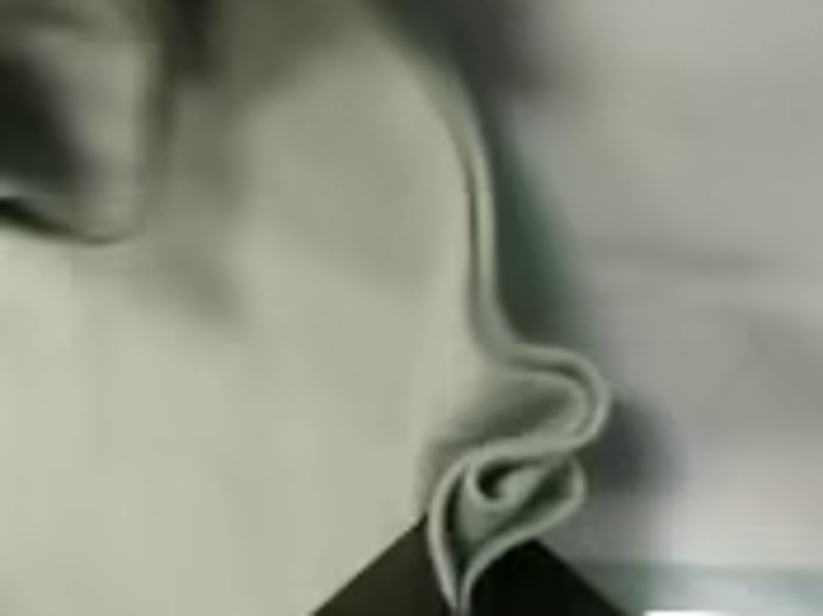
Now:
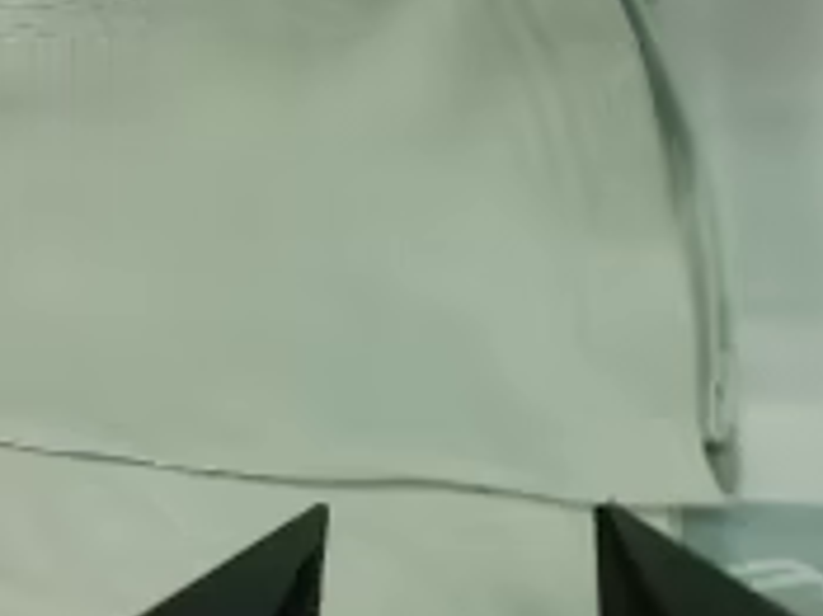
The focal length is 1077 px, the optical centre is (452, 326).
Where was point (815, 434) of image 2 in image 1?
out of view
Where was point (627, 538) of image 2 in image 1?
on the gripper
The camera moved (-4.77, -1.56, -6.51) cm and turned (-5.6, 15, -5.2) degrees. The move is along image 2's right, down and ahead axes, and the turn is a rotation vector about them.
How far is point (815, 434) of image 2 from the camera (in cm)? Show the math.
Same point in image 1: out of view, so can't triangulate
Estimated depth ≈ 21.2 cm
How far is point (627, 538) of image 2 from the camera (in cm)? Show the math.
Same point in image 1: it moves with the camera, so can't triangulate
Estimated depth ≈ 17.7 cm
